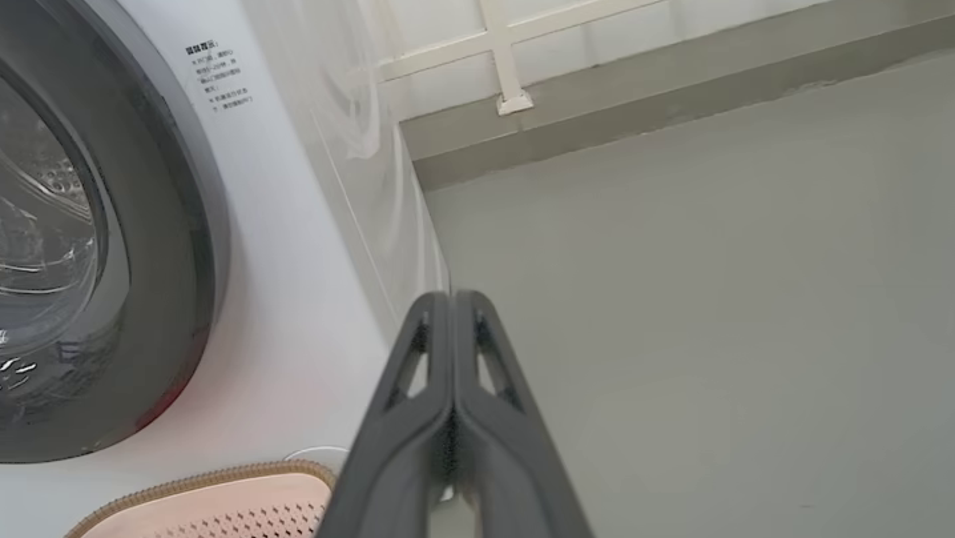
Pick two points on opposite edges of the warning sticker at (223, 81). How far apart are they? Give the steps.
Actual size ≈ 4.6 cm
Edges: (206, 41), (234, 108)
Size in the image = sqrt((234 - 206)^2 + (108 - 41)^2) = 73 px
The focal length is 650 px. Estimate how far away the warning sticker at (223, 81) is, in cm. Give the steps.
Depth = focal length * actual size / size in the image = 650 * 4.6 / 73 = 41.0 cm
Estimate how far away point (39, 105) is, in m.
0.412
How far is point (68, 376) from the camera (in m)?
0.513
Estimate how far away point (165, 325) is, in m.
0.463
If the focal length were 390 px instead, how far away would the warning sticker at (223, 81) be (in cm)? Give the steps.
Depth = focal length * actual size / size in the image = 390 * 4.6 / 73 = 24.6 cm
